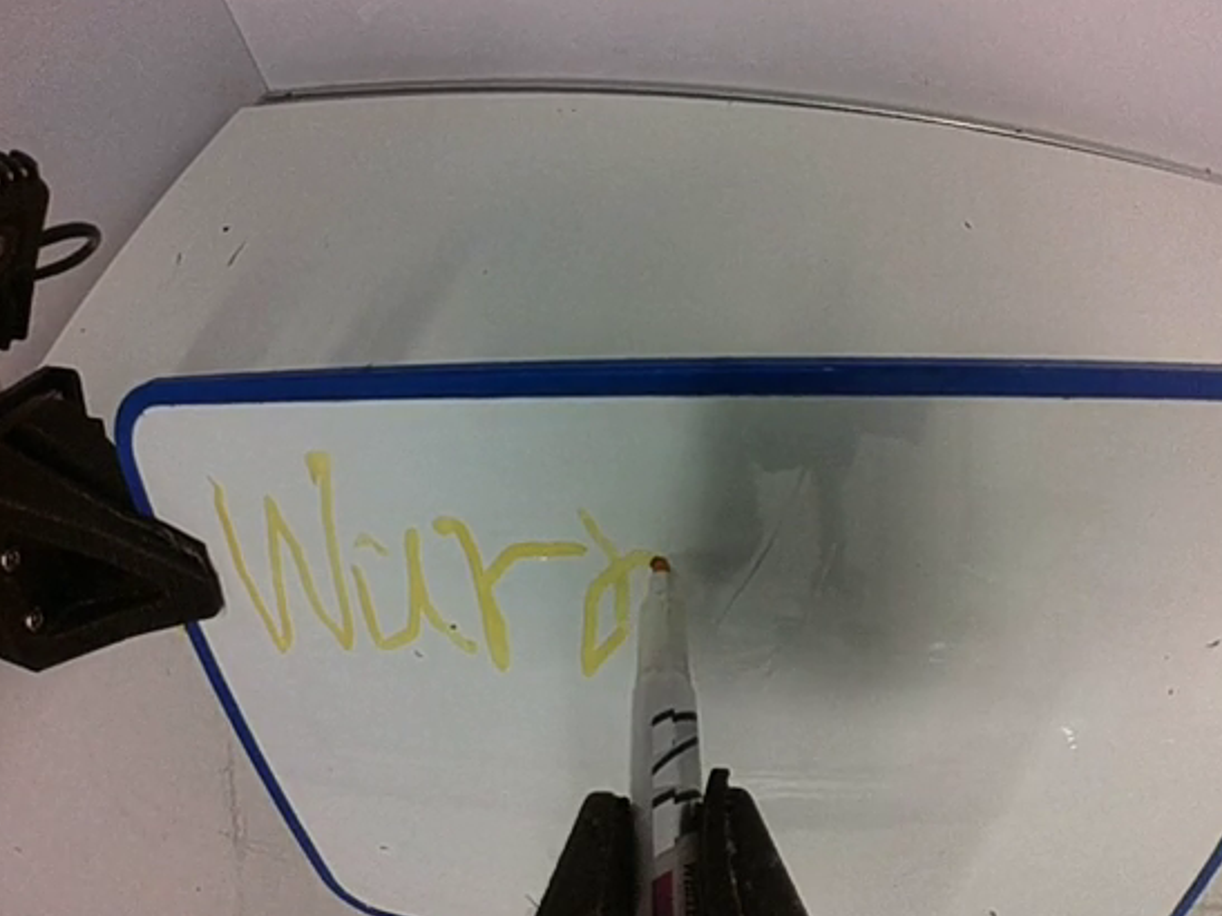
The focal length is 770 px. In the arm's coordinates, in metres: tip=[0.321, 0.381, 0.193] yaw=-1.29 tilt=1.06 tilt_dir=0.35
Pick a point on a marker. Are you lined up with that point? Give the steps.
Marker: pixel (666, 776)
Where the gripper would land if lowered straight down: (739, 865)
Error right in the image ≈ -0.001 m
Error up in the image ≈ 0.006 m
Image right, in the arm's axes = (cos(yaw), sin(yaw)) = (cos(-1.29), sin(-1.29)) = (0.277, -0.961)
Image up, in the arm's axes = (-sin(yaw), cos(yaw)) = (0.961, 0.277)
Move = error right * image right + error up * image up = -0.001 * (0.277, -0.961) + 0.006 * (0.961, 0.277) = (0.005, 0.003) m
Goal = tip + move = (0.321, 0.381) + (0.005, 0.003) = (0.326, 0.384) m
Distance to move = sqrt(0.005^2 + 0.003^2) = 0.006 m
Lined up (within 0.02 m)? 0.006 < 0.02, so yes
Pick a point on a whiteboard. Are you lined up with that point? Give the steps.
Whiteboard: pixel (1004, 649)
Where the gripper would land if lowered straight down: (739, 865)
Error right in the image ≈ 0.063 m
Error up in the image ≈ 0.034 m
Image right, in the arm's axes = (cos(yaw), sin(yaw)) = (cos(-1.29), sin(-1.29)) = (0.277, -0.961)
Image up, in the arm's axes = (-sin(yaw), cos(yaw)) = (0.961, 0.277)
Move = error right * image right + error up * image up = 0.063 * (0.277, -0.961) + 0.034 * (0.961, 0.277) = (0.050, -0.051) m
Goal = tip + move = (0.321, 0.381) + (0.050, -0.051) = (0.371, 0.330) m
Distance to move = sqrt(0.050^2 + (-0.051)^2) = 0.071 m
Lined up (within 0.02 m)? 0.071 >= 0.02, so no
